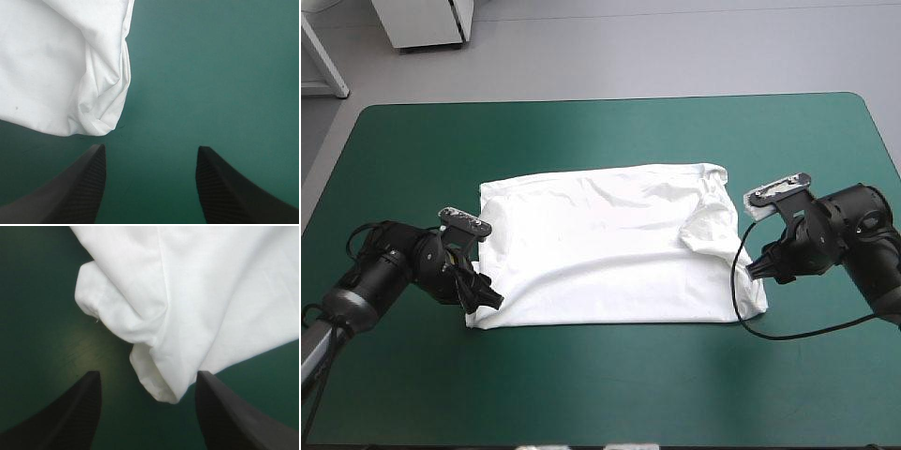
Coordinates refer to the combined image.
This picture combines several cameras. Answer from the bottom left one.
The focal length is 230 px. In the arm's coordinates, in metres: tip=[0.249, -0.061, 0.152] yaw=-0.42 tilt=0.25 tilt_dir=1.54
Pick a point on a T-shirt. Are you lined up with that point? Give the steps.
T-shirt: pixel (159, 385)
Going straight down, the gripper lands at: (154, 367)
Error right in the image ≈ 0.001 m
Error up in the image ≈ -0.020 m
Image right, in the arm's axes = (cos(yaw), sin(yaw)) = (cos(-0.42), sin(-0.42)) = (0.913, -0.408)
Image up, in the arm's axes = (-sin(yaw), cos(yaw)) = (0.408, 0.913)
Move = error right · image right + error up · image up = 0.001 · (0.913, -0.408) + (-0.020) · (0.408, 0.913) = (-0.007, -0.019) m
Goal = tip + move = (0.249, -0.061) + (-0.007, -0.019) = (0.242, -0.080) m
Length of the move = √((-0.007)² + (-0.019)²) = 0.02025 m
Lined up (within 0.02 m)? 0.02025 ≥ 0.02, so no
